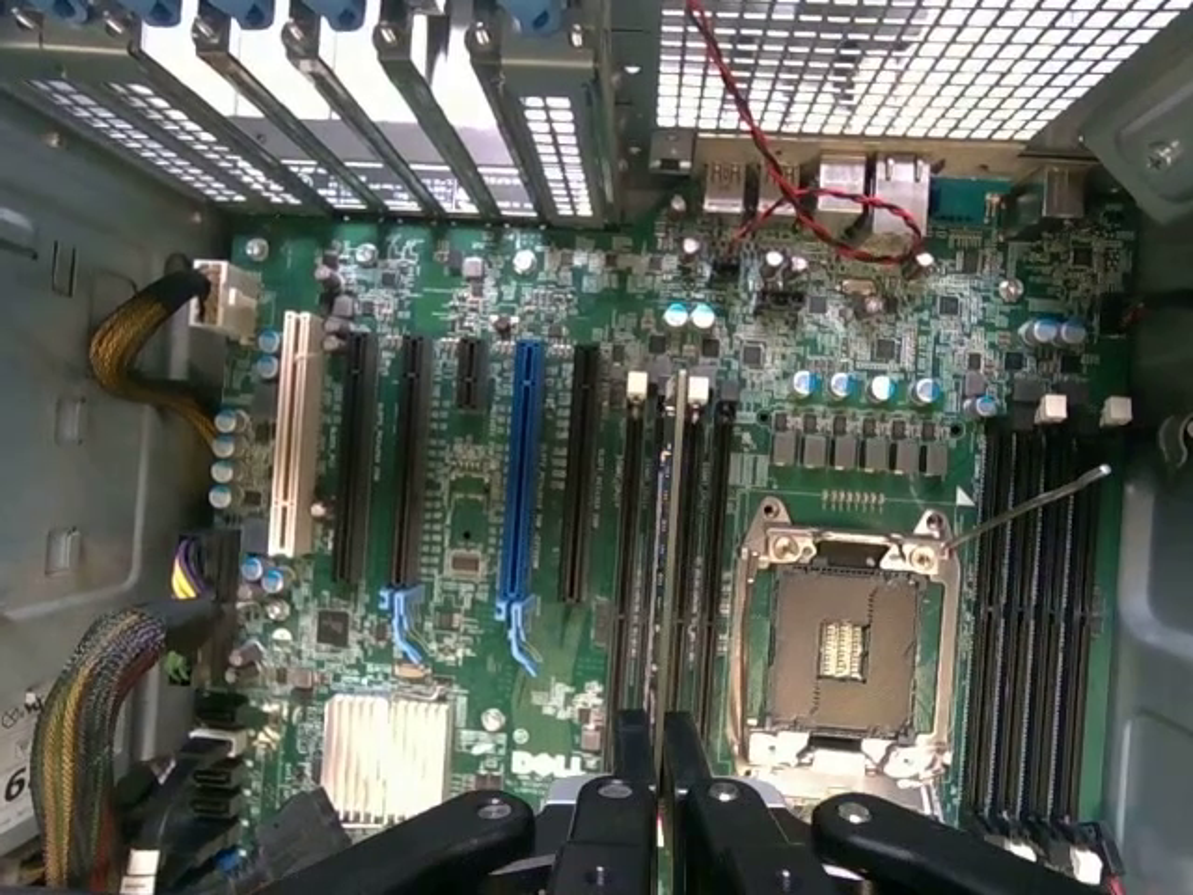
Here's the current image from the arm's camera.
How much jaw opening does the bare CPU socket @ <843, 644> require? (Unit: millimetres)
approximately 49 millimetres
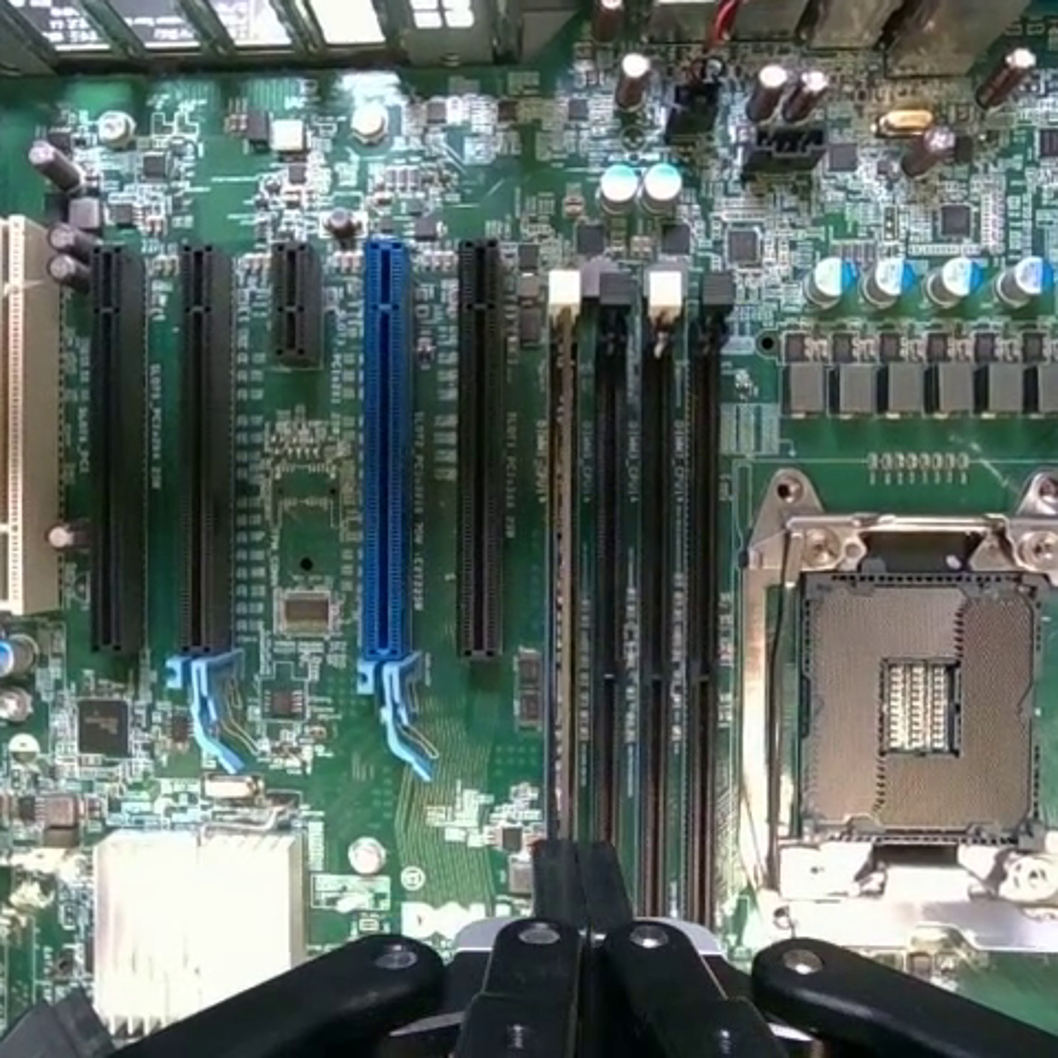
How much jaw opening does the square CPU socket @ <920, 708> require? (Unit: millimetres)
approximately 48 millimetres
